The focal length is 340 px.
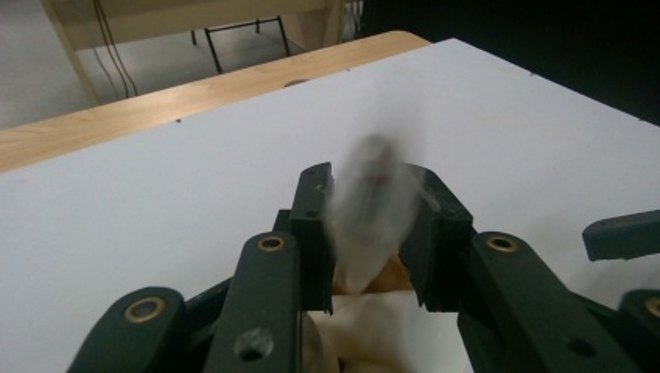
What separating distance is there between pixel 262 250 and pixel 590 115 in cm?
41.9

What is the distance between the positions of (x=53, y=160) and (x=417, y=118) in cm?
32.0

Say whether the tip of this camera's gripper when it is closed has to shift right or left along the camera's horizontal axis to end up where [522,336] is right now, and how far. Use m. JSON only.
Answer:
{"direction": "right", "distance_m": 0.019}

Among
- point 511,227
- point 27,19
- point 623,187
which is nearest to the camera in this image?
point 511,227

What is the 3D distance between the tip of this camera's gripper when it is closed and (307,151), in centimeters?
18.5

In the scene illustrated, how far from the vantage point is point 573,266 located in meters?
0.22

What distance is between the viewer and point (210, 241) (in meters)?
0.22

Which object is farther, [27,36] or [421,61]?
[27,36]

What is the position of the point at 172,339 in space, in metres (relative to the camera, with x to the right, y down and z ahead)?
(-0.025, 0.024, 0.053)

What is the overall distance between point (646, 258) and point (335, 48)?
0.41 meters

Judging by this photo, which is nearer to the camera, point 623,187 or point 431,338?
point 431,338

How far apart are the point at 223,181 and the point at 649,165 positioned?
1.216 feet

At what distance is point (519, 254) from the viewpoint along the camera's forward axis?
69mm

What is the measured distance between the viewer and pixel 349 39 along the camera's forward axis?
1756 mm

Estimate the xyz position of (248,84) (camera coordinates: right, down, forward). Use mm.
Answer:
(-98, -123, 407)

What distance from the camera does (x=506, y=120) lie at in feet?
1.13

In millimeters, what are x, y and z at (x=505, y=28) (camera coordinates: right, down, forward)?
(504, -455, 966)

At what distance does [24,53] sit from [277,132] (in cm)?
248.9

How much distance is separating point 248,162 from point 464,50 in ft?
1.15

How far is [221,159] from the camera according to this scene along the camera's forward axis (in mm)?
279

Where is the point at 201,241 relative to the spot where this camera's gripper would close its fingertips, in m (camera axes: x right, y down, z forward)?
(-0.094, 0.034, 0.109)

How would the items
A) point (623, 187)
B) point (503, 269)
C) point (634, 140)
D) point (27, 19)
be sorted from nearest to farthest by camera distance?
point (503, 269) < point (623, 187) < point (634, 140) < point (27, 19)

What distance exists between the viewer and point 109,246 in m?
0.21

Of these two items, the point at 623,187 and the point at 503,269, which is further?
the point at 623,187

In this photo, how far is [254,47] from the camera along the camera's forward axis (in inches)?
78.72

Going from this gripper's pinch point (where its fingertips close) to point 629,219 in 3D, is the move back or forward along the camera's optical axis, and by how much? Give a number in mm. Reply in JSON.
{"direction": "forward", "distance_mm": 66}

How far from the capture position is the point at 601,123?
1.138 feet
